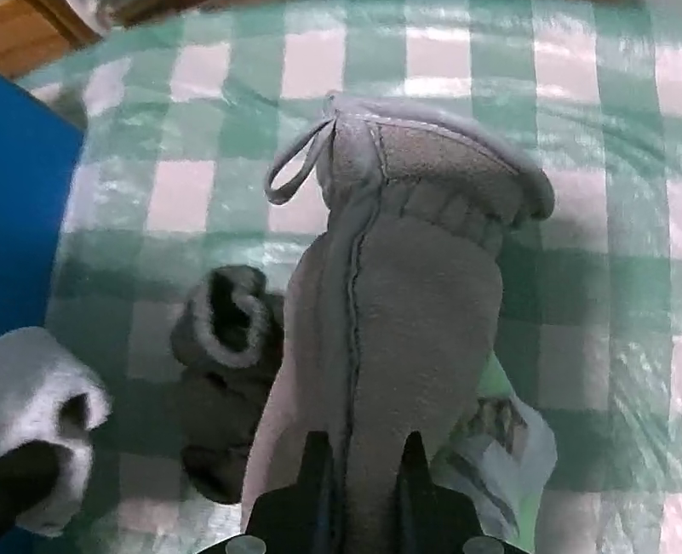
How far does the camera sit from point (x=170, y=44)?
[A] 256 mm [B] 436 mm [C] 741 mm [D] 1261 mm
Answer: [A]
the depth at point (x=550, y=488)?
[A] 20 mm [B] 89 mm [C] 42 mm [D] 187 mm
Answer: [D]
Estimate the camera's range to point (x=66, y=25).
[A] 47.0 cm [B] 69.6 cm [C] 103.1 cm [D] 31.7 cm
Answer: [B]
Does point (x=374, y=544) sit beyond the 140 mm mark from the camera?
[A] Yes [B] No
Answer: [B]
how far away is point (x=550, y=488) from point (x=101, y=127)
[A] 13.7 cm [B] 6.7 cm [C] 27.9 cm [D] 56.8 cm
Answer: [C]
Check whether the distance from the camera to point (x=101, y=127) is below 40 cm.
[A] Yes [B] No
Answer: [A]
